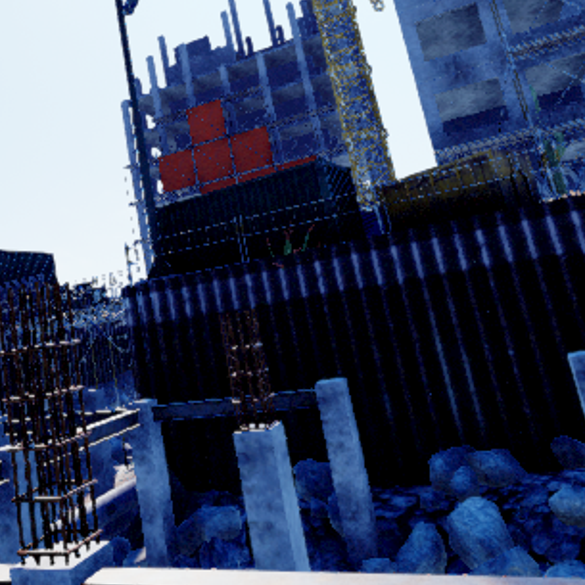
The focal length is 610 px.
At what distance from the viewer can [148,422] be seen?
626 inches

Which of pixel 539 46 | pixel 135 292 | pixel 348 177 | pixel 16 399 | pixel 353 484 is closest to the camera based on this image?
pixel 16 399

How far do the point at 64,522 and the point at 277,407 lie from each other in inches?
407

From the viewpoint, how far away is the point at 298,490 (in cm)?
1661

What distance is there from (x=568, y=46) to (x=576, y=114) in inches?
126

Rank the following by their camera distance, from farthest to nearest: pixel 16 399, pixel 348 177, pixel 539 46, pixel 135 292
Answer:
pixel 539 46, pixel 348 177, pixel 135 292, pixel 16 399

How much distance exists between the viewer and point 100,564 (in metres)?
5.32

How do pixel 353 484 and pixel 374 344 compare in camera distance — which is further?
pixel 374 344

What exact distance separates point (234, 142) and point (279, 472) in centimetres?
5118

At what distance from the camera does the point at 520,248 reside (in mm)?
15957

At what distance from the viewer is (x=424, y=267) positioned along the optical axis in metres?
16.5

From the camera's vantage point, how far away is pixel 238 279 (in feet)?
58.5

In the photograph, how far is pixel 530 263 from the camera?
15840 mm

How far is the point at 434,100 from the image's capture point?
103ft

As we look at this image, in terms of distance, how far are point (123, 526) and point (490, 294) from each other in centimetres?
1204

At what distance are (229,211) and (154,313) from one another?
3959mm

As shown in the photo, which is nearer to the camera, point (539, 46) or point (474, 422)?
point (474, 422)

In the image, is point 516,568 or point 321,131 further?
point 321,131

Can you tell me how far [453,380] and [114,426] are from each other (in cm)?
822

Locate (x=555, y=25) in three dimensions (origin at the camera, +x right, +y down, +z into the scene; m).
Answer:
(12.02, -12.62, 30.02)

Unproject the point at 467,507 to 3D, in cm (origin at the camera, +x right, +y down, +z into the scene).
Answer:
(322, 406, 1394)

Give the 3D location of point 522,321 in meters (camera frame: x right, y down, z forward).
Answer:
(5.13, 0.49, 15.93)

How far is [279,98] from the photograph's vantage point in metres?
61.3
